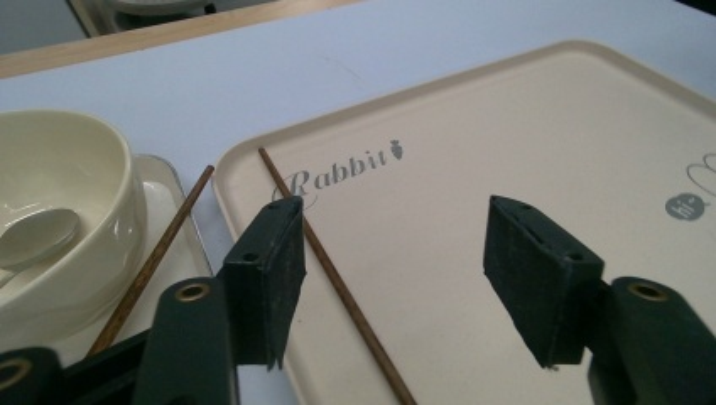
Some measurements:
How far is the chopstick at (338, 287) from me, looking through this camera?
~19.3 centimeters

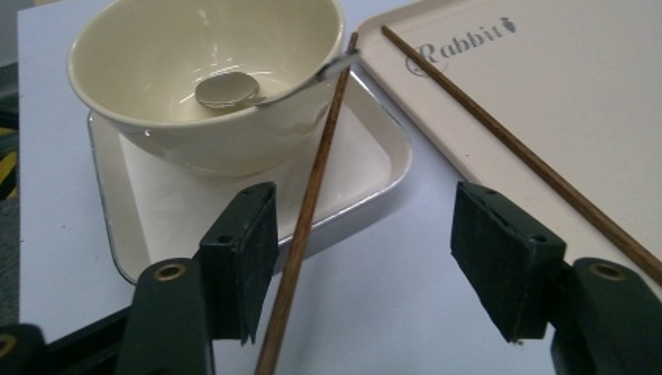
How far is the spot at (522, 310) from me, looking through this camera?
~7.1 centimeters

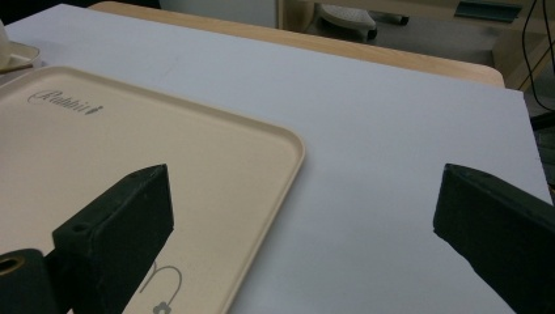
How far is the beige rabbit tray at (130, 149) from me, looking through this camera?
~28.2 centimeters

